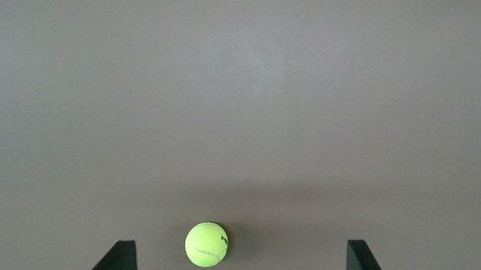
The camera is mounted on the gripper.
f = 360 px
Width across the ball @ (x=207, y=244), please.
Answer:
6.6 centimetres
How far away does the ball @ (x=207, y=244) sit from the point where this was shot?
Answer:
52.5 centimetres
